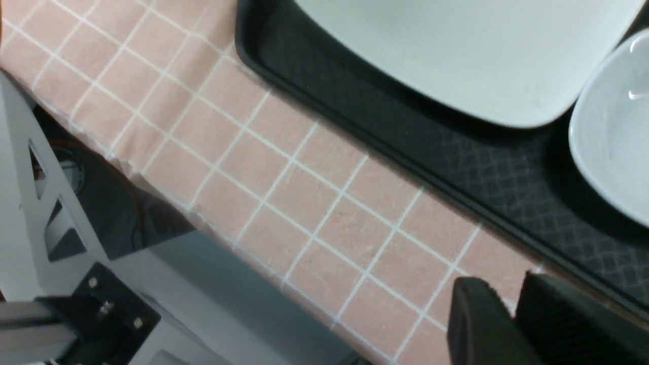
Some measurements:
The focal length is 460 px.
| point 108,204 observed depth | 47 in |
| the plate @ 456,50 camera depth | 14 in |
| distance from camera to point 424,87 | 13 in |
